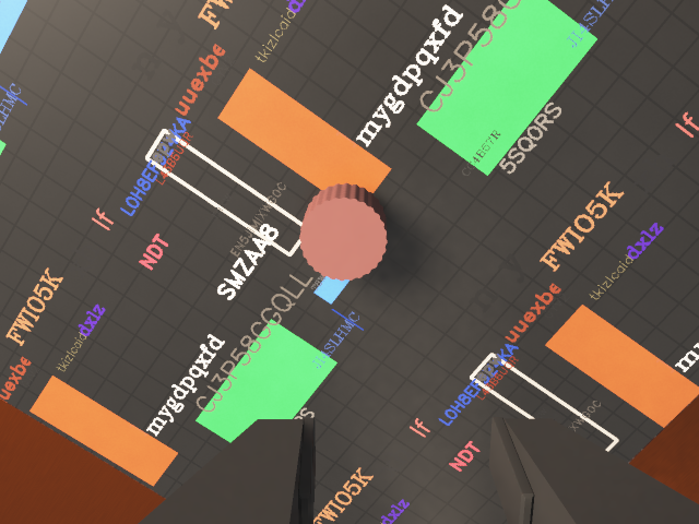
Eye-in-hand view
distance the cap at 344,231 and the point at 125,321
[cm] Roughly 11.9 cm
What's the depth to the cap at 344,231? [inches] Roughly 12.0 in
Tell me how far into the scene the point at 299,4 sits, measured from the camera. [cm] Roughly 29.8 cm
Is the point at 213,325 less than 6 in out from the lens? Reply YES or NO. NO
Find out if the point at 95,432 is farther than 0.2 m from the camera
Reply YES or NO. YES
